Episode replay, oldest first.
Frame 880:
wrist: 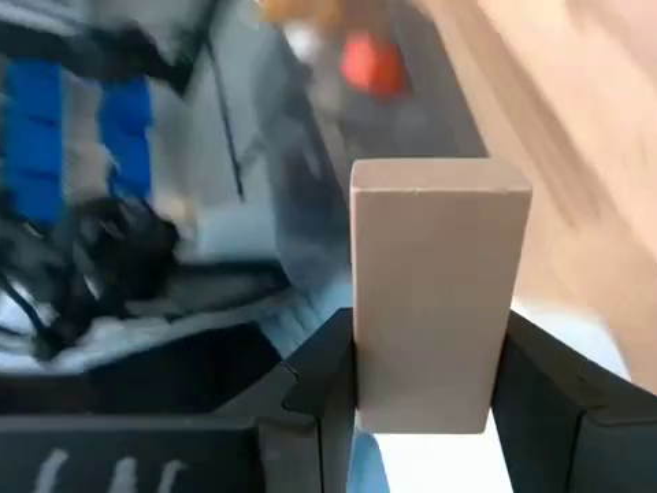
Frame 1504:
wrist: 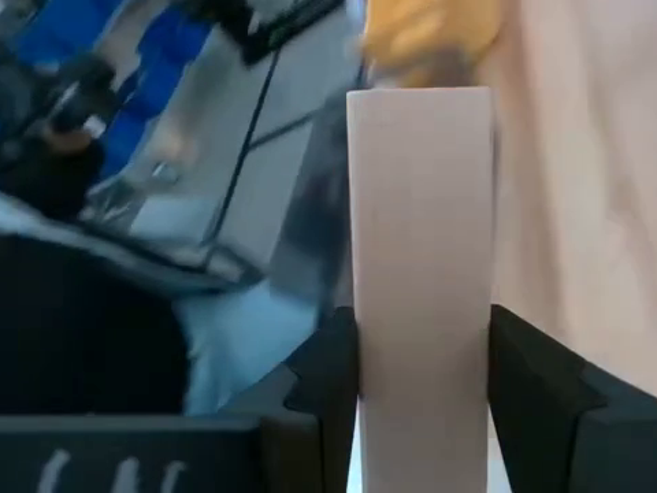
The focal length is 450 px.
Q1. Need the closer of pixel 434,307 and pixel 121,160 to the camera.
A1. pixel 434,307

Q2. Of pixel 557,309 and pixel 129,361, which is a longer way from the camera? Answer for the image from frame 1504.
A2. pixel 129,361

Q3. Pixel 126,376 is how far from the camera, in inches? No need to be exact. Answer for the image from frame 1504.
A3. 23

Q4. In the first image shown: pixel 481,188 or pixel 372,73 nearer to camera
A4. pixel 481,188

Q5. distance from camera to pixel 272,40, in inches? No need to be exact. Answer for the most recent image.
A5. 29

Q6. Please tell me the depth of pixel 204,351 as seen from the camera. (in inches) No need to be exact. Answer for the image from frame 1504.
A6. 27

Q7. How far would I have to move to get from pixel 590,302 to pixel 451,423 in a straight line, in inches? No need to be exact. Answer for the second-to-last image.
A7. 6

